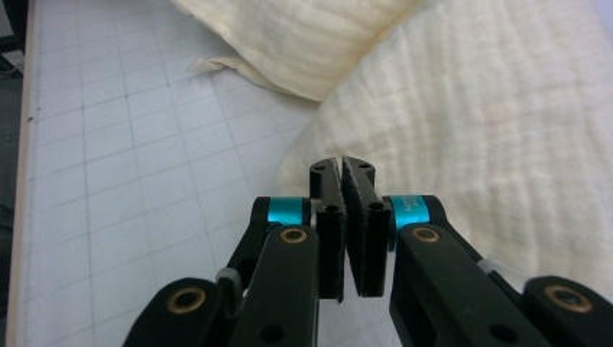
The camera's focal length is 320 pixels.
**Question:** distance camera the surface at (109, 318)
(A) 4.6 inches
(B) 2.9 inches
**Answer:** A

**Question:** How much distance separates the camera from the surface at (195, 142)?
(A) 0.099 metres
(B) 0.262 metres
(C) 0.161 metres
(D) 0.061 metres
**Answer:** C

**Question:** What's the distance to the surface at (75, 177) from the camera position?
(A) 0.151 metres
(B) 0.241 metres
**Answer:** A

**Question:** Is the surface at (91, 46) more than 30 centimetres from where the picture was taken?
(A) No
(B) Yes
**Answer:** A

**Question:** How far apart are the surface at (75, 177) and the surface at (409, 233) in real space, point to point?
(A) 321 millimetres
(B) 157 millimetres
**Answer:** B

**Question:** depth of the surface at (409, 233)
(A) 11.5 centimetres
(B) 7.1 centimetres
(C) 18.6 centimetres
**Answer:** B

